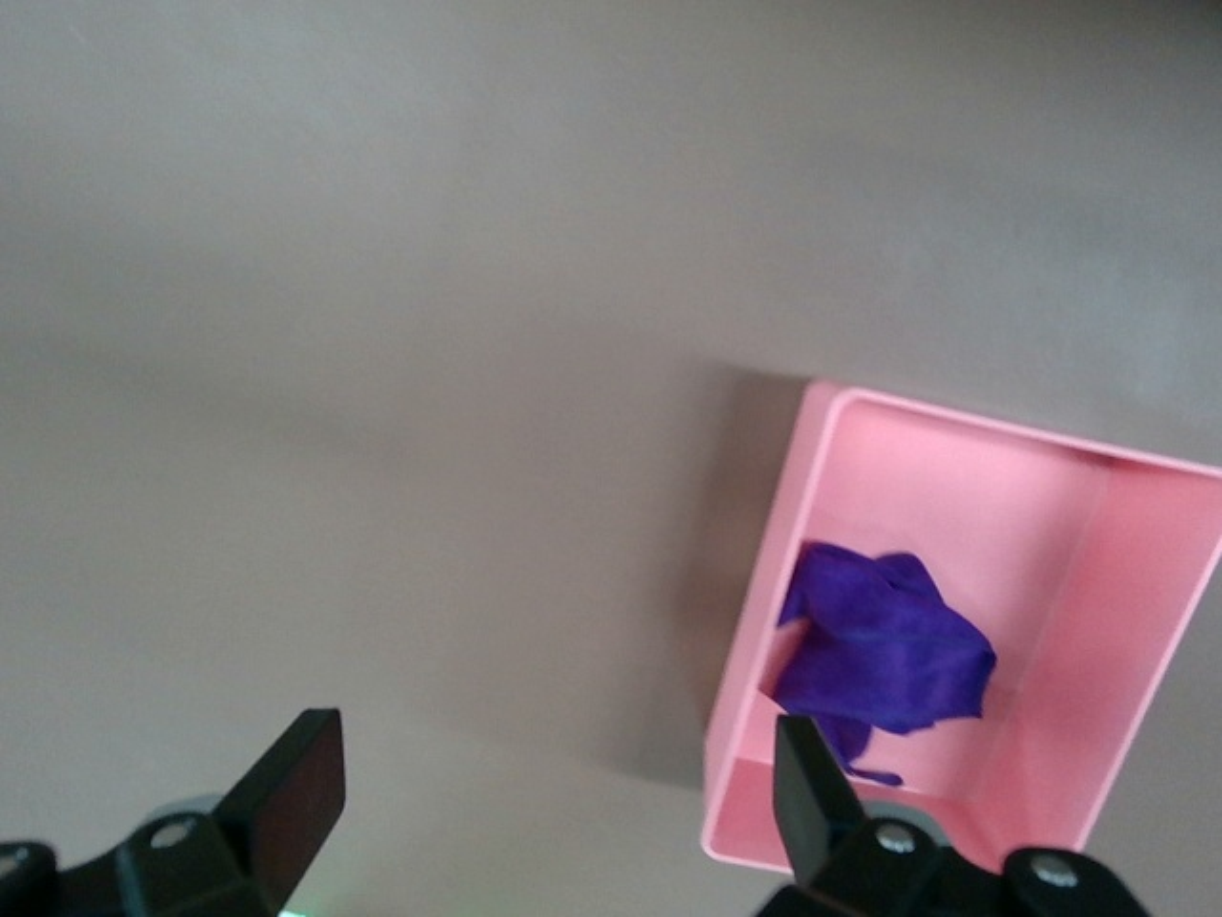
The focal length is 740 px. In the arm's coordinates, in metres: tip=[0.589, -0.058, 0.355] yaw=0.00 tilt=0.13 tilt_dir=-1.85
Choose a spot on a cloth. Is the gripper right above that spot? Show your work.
Cloth: pixel (888, 658)
Going straight down, the gripper lands at: (613, 421)
Error right in the picture ≈ 0.192 m
Error up in the picture ≈ -0.164 m
Picture right, in the arm's axes = (cos(yaw), sin(yaw)) = (cos(0.00), sin(0.00)) = (1.000, 0.000)
Picture up, in the arm's axes = (-sin(yaw), cos(yaw)) = (0.000, 1.000)
Move = error right * picture right + error up * picture up = 0.192 * (1.000, 0.000) + (-0.164) * (0.000, 1.000) = (0.192, -0.164) m
Target = tip + move = (0.589, -0.058) + (0.192, -0.164) = (0.781, -0.222) m
Distance to move = sqrt(0.192^2 + (-0.164)^2) = 0.253 m
Lined up (within 0.02 m)? 0.253 >= 0.02, so no
